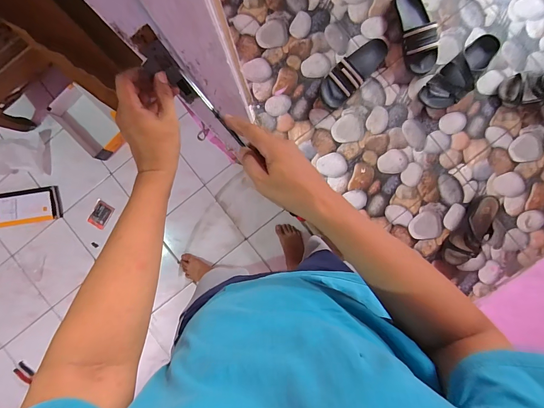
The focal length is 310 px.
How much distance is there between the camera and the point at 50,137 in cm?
134.9

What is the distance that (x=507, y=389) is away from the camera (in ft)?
0.84

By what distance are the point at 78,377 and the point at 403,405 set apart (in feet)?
0.93

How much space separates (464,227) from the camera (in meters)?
0.96

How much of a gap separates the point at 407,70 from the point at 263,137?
32.50 inches

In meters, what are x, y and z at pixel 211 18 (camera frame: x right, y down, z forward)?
(-0.070, -0.214, 0.356)

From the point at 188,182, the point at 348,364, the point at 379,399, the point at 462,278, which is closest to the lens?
the point at 379,399

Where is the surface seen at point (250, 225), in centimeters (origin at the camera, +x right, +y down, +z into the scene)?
(-9.2, 9.3, 132.1)

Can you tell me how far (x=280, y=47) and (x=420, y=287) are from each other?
0.89 metres

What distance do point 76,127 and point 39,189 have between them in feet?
1.08

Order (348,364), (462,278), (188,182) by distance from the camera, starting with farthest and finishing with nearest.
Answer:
(188,182) → (462,278) → (348,364)

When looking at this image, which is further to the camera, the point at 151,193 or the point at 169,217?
the point at 169,217

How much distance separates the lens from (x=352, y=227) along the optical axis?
1.158 ft

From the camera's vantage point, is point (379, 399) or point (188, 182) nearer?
point (379, 399)

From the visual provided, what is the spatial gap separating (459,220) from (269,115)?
2.257 ft

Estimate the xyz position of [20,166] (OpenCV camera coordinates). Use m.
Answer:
(-1.112, -0.164, 1.350)

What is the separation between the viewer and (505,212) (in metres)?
0.97

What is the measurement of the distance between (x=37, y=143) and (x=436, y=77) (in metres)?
1.58

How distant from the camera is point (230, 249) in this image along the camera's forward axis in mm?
1346

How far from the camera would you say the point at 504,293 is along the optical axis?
0.99 m

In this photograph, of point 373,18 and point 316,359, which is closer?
point 316,359

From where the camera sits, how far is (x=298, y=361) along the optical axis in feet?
0.87

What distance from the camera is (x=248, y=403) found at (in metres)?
0.23
